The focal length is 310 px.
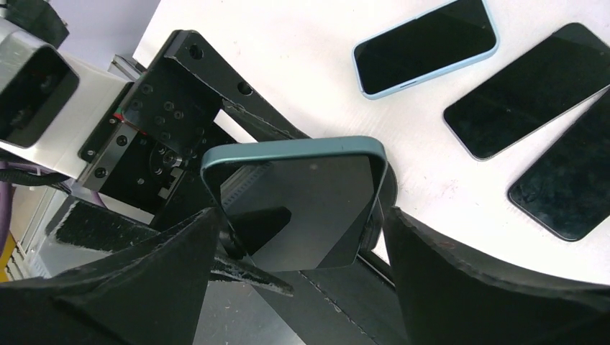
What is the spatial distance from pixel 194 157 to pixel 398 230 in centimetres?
13.9

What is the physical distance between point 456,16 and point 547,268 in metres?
0.279

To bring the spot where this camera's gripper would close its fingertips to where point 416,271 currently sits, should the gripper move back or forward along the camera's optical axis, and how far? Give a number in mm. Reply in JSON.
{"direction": "back", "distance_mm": 42}

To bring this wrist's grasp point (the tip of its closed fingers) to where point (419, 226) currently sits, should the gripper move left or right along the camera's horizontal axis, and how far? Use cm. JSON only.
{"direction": "right", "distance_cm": 4.3}

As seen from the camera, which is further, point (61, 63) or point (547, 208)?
point (547, 208)

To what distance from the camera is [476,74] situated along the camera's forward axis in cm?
33.6

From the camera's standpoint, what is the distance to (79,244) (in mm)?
144

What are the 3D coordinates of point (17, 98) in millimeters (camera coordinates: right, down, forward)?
(-117, -31, 126)

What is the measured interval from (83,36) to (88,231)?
0.599m

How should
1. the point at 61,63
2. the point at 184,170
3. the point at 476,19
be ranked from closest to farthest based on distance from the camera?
the point at 61,63
the point at 184,170
the point at 476,19

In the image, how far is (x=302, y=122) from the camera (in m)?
0.422

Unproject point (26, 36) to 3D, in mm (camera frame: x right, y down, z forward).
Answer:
(-108, -54, 120)

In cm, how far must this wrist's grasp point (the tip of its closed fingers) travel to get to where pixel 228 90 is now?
8.7

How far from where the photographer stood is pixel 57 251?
0.652 metres

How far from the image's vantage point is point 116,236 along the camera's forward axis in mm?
154

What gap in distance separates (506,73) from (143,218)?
36.1cm

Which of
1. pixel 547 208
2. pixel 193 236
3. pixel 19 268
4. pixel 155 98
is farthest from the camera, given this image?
pixel 19 268

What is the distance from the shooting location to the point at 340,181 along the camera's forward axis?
13.6 cm

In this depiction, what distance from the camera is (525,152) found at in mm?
309

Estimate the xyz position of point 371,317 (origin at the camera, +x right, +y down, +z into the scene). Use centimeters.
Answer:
(7.6, 16.4, 35.7)

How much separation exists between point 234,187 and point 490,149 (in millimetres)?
293

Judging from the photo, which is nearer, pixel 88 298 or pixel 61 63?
pixel 88 298

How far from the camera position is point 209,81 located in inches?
6.98

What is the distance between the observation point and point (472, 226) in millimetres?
322

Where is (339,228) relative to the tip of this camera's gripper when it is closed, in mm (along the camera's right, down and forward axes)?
(21, 12, 26)

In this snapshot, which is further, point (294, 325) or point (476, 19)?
point (294, 325)

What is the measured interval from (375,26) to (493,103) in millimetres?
169
